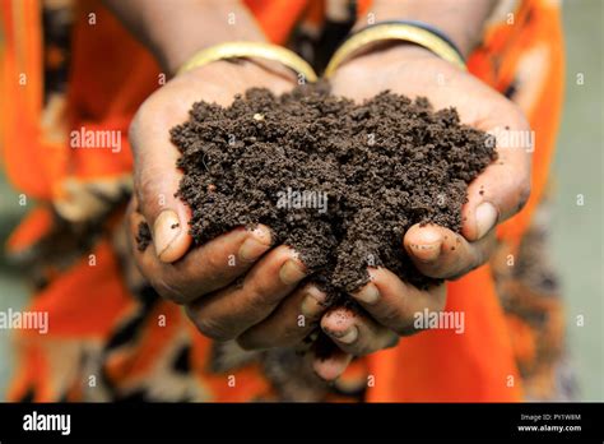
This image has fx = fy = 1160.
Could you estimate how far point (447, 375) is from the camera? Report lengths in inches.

24.8

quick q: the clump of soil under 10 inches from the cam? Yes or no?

no

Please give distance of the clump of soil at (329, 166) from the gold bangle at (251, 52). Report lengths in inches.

4.0

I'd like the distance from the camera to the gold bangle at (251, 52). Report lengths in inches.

22.9

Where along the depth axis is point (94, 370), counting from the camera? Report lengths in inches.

25.0

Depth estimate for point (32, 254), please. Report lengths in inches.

25.9

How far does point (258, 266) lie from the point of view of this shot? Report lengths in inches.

19.9

